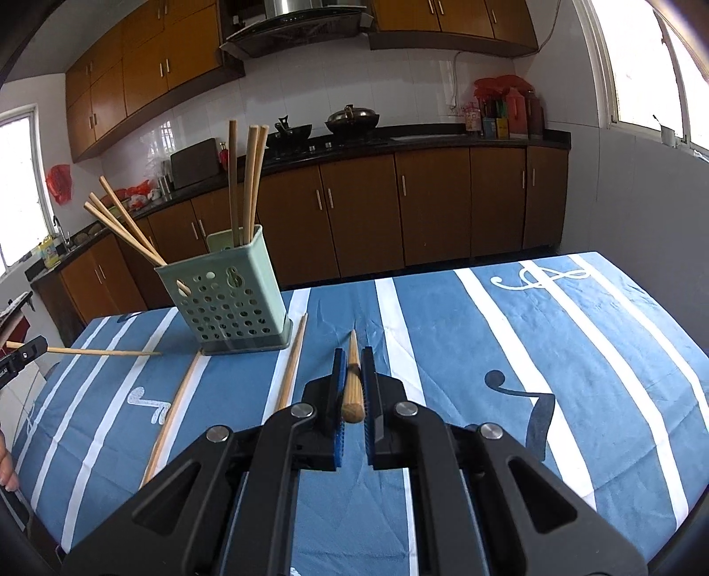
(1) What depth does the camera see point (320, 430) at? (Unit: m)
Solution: 0.07 m
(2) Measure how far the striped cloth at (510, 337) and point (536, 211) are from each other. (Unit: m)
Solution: 1.54 m
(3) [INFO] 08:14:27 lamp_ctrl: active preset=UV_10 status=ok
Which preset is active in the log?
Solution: The active preset is UV_10.
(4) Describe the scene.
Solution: A gripper holds a wooden stick over a table with a blue and white striped cloth printed with musical symbols. A pale green holder with more sticks stands on the table, and other sticks lie around it. Behind it is a kitchen with brown cabinets, a dark countertop, a stove and windows.
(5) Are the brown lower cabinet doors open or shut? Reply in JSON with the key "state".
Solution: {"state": "shut"}
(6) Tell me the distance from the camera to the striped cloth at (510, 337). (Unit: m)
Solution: 0.28 m
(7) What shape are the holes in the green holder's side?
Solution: Most of the holes are round.
